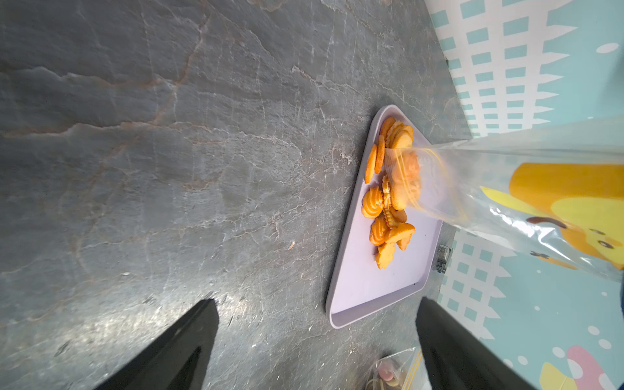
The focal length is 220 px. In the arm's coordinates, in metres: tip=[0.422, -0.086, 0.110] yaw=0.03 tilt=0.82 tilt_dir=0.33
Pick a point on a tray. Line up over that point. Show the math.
Tray: pixel (365, 290)
Where the gripper would land: (222, 240)
Error right in the image ≈ 0.198 m
Error up in the image ≈ -0.146 m
Image right, in the arm's axes = (cos(yaw), sin(yaw)) = (cos(0.03), sin(0.03)) = (1.000, 0.030)
Image up, in the arm's axes = (-sin(yaw), cos(yaw)) = (-0.030, 1.000)
Move = error right · image right + error up · image up = 0.198 · (1.000, 0.030) + (-0.146) · (-0.030, 1.000) = (0.202, -0.140) m
Target = tip + move = (0.422, -0.086) + (0.202, -0.140) = (0.624, -0.226) m
Length of the move = √(0.202² + (-0.140)²) = 0.246 m
Lined up before the move (within 0.02 m)? 0.246 ≥ 0.02, so no
